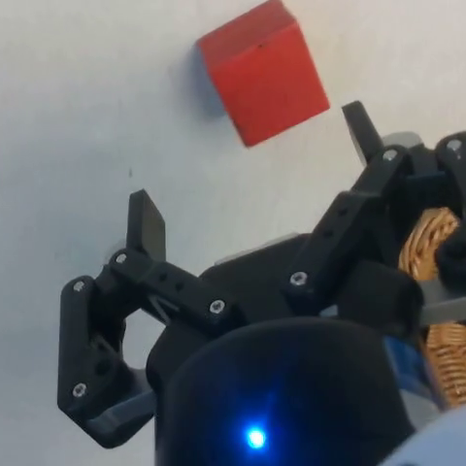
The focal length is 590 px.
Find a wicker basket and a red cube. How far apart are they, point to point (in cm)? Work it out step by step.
Wicker basket: pixel (455, 345), depth: about 47.1 cm
Red cube: pixel (258, 62), depth: about 29.1 cm
Gap across the image: about 24.8 cm
Depth gap = 47.1 - 29.1 = 18.0 cm
Distance = sqrt(gap across the image^2 + depth gap^2) = sqrt(24.8^2 + 18.0^2) = 30.6 cm
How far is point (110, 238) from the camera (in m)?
0.406
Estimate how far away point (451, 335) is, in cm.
46.5
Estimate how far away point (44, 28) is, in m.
0.324
